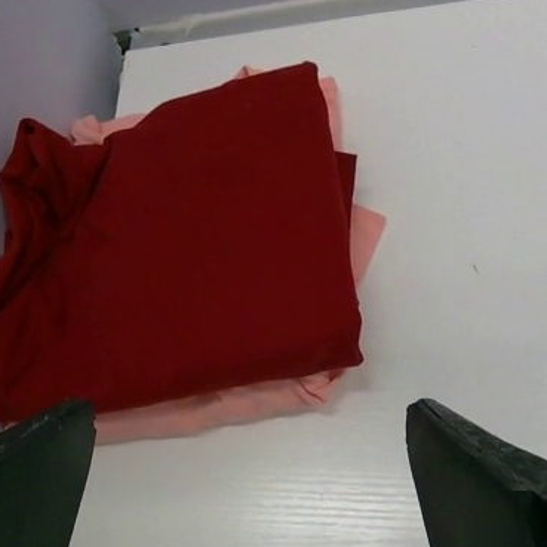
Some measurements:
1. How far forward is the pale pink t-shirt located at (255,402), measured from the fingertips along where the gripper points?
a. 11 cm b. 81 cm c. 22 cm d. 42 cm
a
